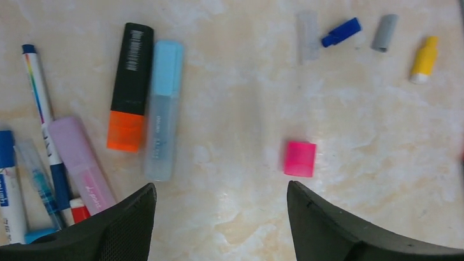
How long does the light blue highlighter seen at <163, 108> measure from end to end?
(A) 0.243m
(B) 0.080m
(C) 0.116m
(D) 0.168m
(C) 0.116m
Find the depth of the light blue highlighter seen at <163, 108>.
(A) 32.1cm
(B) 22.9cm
(B) 22.9cm
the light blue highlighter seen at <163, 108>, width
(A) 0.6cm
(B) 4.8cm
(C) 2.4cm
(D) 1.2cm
(C) 2.4cm
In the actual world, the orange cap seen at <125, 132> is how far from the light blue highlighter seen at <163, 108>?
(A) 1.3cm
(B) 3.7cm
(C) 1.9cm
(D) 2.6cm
(B) 3.7cm
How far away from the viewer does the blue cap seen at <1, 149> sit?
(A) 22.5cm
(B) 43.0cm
(A) 22.5cm
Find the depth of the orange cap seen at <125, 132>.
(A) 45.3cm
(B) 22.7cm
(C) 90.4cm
(B) 22.7cm
